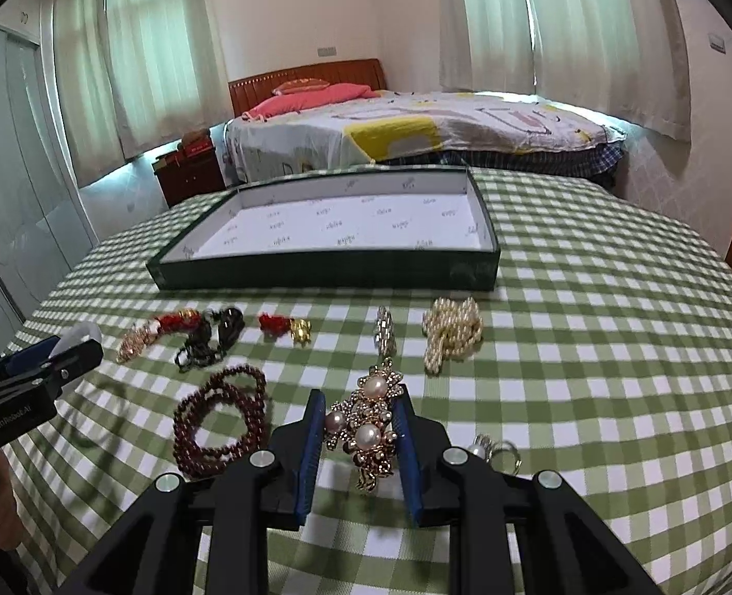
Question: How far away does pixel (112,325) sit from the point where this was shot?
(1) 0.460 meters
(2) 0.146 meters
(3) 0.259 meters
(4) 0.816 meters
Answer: (3) 0.259 meters

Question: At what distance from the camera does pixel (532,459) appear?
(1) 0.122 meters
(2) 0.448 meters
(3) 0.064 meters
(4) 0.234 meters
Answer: (1) 0.122 meters

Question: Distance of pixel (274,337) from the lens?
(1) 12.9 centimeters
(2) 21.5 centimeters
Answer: (2) 21.5 centimeters

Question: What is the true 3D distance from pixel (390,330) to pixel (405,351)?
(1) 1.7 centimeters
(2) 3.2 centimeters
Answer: (1) 1.7 centimeters

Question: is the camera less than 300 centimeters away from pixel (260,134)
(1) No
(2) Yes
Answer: (2) Yes

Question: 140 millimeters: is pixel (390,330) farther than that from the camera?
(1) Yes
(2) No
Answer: (1) Yes

